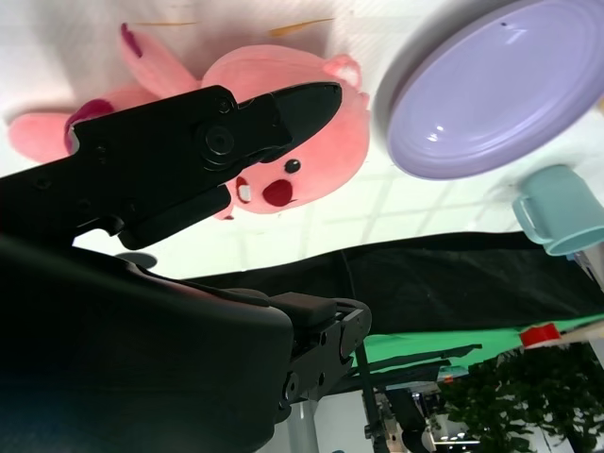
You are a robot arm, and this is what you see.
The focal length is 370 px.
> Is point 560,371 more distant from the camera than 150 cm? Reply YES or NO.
YES
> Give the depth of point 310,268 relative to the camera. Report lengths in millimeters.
1016 mm
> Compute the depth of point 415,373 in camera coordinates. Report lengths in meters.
1.048 m
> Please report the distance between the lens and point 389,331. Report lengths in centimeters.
88.6 cm
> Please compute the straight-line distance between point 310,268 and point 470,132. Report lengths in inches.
27.1 in
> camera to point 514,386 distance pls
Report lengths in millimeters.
3569 mm
